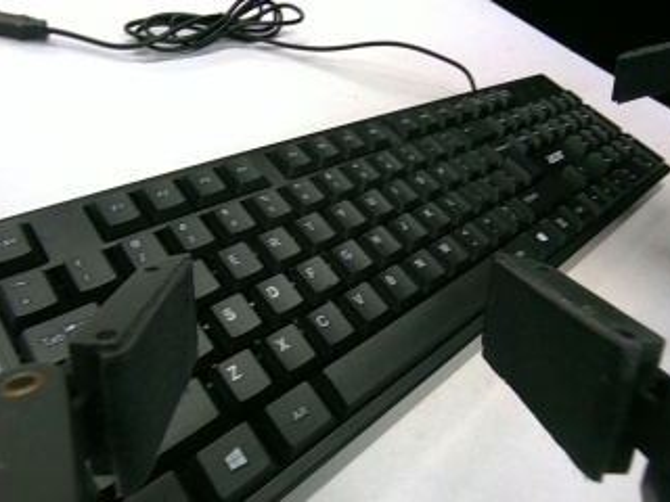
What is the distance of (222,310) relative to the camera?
153 mm

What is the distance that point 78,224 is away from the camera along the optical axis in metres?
0.16

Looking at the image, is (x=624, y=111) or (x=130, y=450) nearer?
(x=130, y=450)

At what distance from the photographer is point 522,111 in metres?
0.33

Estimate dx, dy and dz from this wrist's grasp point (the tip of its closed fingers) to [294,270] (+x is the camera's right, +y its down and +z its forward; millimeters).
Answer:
(-18, 0, 61)

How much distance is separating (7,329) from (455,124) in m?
0.26

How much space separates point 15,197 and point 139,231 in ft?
0.20

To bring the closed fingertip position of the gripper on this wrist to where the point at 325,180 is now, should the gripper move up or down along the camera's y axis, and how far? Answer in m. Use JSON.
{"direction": "up", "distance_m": 0.040}

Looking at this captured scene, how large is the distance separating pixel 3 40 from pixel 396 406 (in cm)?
28.3

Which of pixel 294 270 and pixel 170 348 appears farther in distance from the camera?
pixel 294 270

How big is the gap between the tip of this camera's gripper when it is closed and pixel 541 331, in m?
0.05

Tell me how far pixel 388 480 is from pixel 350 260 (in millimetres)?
81

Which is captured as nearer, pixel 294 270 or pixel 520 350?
pixel 520 350

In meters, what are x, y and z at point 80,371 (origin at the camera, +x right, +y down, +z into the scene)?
(-0.037, 0.018, 0.064)

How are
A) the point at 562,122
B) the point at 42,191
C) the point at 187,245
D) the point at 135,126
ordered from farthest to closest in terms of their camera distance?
1. the point at 562,122
2. the point at 135,126
3. the point at 42,191
4. the point at 187,245

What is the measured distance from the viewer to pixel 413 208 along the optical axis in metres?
0.23

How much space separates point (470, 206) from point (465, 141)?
0.191ft

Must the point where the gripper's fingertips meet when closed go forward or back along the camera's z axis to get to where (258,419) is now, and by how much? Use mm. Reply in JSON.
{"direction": "forward", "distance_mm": 25}

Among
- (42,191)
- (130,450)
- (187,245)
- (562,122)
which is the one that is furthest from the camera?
(562,122)

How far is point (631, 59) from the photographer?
0.24 metres

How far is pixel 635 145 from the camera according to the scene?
1.168 ft

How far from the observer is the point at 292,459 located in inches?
5.30

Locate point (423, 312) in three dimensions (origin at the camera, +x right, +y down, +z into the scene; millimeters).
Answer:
(35, 25, 184)

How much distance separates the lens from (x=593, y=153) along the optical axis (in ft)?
1.07

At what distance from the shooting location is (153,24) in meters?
0.28

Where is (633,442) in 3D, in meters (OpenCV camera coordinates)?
(0.045, 0.029, 0.071)

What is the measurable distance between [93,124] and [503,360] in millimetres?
218
